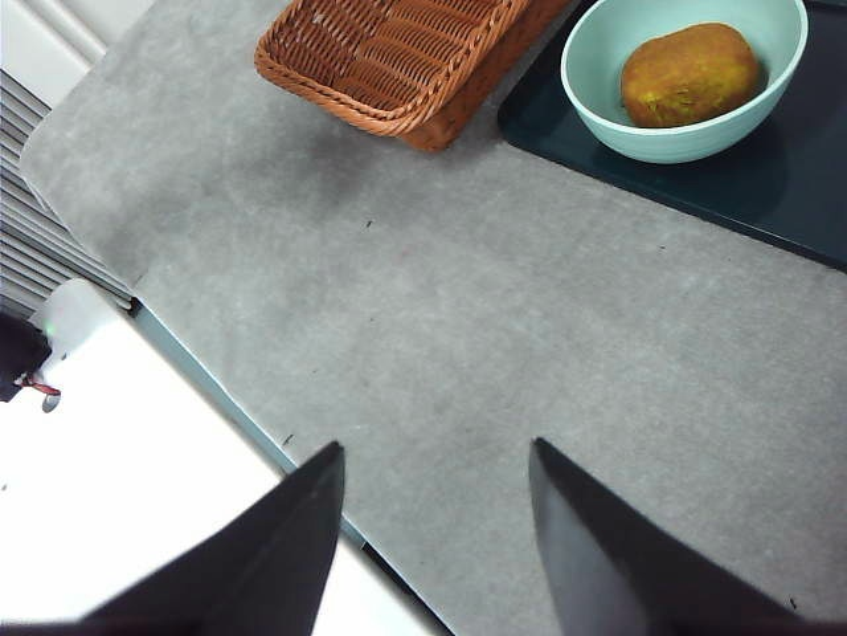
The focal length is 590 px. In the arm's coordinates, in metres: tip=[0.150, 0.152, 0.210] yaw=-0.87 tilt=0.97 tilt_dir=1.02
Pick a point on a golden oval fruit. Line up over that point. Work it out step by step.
Golden oval fruit: at (688, 73)
Spot straight below the gripper: (605, 574)
Gap right in the picture ≈ 0.085 m
Gap up in the picture ≈ 0.236 m
Picture right, in the arm's axes = (cos(yaw), sin(yaw)) = (cos(-0.87), sin(-0.87)) = (0.645, -0.764)
Picture up, in the arm's axes = (-sin(yaw), cos(yaw)) = (0.764, 0.645)
Move = gap right × picture right + gap up × picture up = 0.085 × (0.645, -0.764) + 0.236 × (0.764, 0.645) = (0.235, 0.087) m
Goal = tip + move = (0.150, 0.152) + (0.235, 0.087) = (0.385, 0.239) m
Length of the move = √(0.235² + 0.087²) = 0.251 m
Already lined up (within 0.02 m)? 0.251 ≥ 0.02, so no
